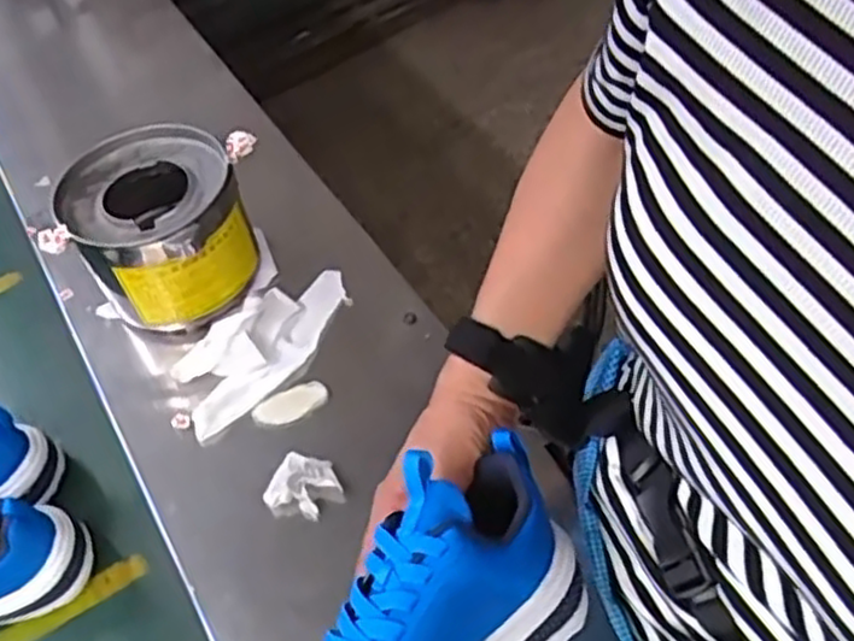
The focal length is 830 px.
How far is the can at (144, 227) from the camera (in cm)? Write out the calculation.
Edge pixels: (106, 138), (223, 312)
Physical size ≈ 17.8 cm
Apparent size = √((223 - 106)² + (312 - 138)²) = 210 px
Depth = focal length · physical size / apparent size = 830 · 17.8 / 210 = 70.4 cm
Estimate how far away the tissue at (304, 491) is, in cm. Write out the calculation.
Edge pixels: (262, 497), (345, 496)
Physical size ≈ 6.1 cm
Apparent size = √((345 - 262)² + (497 - 496)²) = 83 px
Depth = focal length · physical size / apparent size = 830 · 6.1 / 83 = 61.0 cm
